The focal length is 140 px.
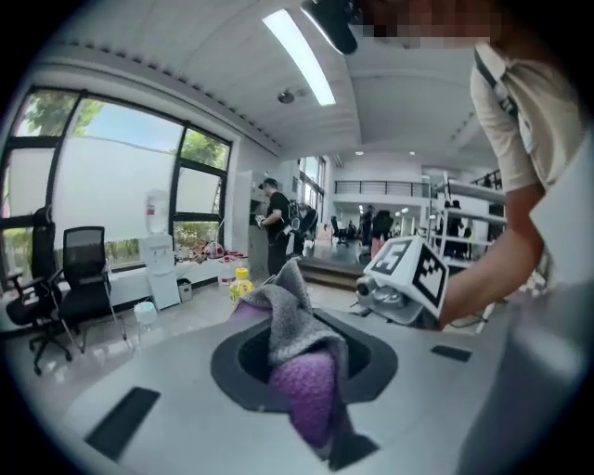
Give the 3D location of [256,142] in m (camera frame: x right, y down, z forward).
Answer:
(-0.886, -2.053, 2.532)

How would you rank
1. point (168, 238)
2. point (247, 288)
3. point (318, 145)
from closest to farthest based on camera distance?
1. point (247, 288)
2. point (168, 238)
3. point (318, 145)

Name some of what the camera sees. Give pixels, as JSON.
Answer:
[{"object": "cloth", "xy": [305, 391]}]

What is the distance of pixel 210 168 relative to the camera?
6.835 ft

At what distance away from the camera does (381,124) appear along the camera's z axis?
184.9 cm

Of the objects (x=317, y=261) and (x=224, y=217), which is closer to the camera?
(x=224, y=217)

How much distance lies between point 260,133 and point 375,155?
6.60 meters

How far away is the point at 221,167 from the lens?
2303 millimetres

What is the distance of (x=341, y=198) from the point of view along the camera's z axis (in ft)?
24.10

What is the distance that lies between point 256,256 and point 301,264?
97.5 cm

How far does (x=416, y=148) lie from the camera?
6.182 ft

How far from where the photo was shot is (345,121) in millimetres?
1993

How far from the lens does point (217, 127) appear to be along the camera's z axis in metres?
1.80

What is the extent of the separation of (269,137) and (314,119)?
1.15 meters

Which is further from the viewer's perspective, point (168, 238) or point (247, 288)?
point (168, 238)

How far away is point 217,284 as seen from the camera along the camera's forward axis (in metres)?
2.05

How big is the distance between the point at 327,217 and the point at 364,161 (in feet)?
12.43

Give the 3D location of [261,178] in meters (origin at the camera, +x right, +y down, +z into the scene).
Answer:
(-0.653, -1.068, 2.281)
